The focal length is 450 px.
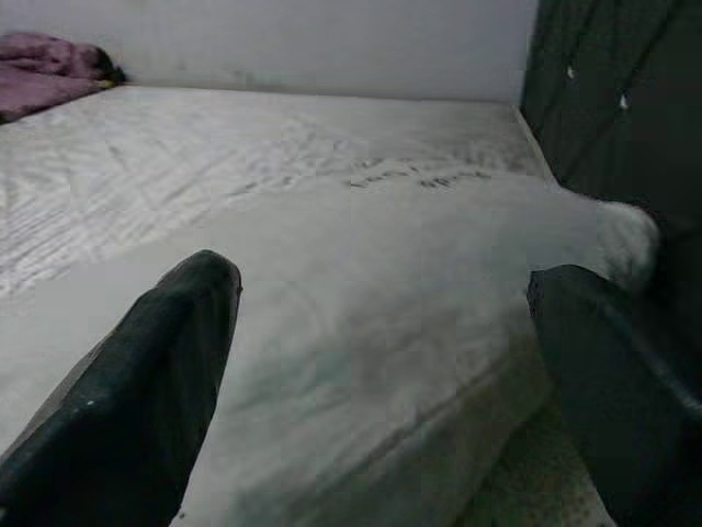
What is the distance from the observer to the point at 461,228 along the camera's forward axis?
0.323 m

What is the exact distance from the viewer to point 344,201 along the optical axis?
0.355 metres

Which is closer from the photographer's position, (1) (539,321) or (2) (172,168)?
(1) (539,321)

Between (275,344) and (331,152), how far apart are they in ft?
2.431

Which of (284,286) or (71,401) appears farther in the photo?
(284,286)

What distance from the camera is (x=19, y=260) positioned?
0.589m

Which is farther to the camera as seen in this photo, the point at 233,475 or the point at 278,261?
the point at 278,261

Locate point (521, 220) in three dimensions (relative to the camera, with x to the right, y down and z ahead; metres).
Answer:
(0.130, -0.030, 0.340)

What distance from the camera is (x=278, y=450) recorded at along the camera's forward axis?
0.615ft

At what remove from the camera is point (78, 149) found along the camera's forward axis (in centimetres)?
93.6

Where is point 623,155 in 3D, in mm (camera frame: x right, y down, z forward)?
(327, -125, 534)

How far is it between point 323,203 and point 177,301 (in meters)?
0.288

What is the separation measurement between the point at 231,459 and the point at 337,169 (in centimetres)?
71.6

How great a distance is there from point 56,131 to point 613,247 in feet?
3.808

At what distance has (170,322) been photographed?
0.068 m

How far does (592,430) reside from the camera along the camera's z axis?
7.7 cm

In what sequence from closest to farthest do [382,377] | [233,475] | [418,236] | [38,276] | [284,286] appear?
[233,475] → [382,377] → [284,286] → [418,236] → [38,276]

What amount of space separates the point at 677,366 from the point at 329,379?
0.567ft

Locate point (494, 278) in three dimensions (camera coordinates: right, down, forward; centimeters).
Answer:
(9.4, 1.2, 29.1)

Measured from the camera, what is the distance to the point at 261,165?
86.3 cm

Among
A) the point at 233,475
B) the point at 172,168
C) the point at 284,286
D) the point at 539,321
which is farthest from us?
the point at 172,168

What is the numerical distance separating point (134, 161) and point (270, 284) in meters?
0.746

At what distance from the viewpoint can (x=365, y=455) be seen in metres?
0.200
